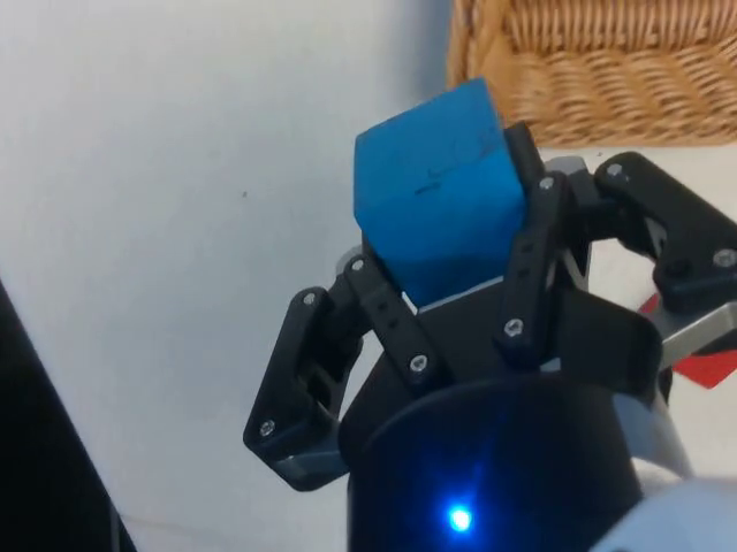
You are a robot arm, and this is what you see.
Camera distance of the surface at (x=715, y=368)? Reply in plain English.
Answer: About 44.4 cm.
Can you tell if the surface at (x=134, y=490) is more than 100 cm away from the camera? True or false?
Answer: false
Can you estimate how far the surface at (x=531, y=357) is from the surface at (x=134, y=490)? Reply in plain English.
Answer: About 56.1 cm.
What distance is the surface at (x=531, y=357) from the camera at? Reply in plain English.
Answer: Its depth is about 13.4 cm.
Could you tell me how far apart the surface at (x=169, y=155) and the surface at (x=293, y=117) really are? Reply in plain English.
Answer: Straight line: 8.1 cm.
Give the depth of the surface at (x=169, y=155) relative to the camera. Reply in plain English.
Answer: Roughly 42.7 cm from the viewpoint.
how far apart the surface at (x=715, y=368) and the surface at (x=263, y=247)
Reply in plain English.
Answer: Estimated: 29.9 cm.
